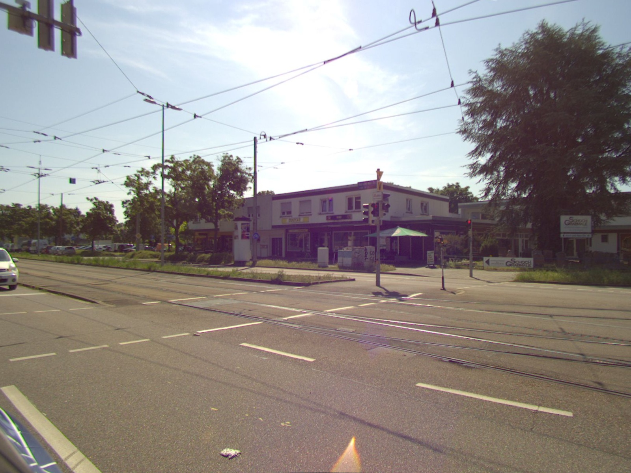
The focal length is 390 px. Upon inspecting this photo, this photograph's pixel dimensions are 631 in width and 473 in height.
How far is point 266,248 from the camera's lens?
46305 mm

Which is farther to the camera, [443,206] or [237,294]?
[443,206]

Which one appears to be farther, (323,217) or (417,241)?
(323,217)

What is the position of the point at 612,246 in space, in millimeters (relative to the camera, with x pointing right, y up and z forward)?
(31674, -1052, 40933)

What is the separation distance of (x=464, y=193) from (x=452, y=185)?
3589mm

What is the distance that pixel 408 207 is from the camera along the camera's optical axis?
3786 cm

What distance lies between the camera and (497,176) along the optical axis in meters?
32.9

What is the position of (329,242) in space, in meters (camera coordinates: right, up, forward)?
(1.48, -0.59, 41.07)

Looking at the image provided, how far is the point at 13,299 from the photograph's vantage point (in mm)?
11773

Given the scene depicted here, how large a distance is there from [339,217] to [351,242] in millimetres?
6531

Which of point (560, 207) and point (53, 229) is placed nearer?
point (560, 207)

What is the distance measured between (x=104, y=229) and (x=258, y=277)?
178ft

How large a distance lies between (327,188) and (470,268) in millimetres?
16195

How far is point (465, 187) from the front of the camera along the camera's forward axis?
189ft

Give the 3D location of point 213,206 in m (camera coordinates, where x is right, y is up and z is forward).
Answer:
(-11.76, 3.35, 46.01)

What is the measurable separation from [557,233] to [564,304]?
22537 millimetres

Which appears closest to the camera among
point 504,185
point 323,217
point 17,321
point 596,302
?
point 17,321

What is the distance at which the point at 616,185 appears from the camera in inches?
1129

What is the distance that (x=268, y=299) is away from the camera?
456 inches

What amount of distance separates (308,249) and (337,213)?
7.46m

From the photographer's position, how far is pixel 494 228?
1286 inches

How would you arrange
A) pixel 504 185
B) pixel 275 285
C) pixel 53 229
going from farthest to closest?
pixel 53 229, pixel 504 185, pixel 275 285

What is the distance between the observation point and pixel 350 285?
15.7 metres
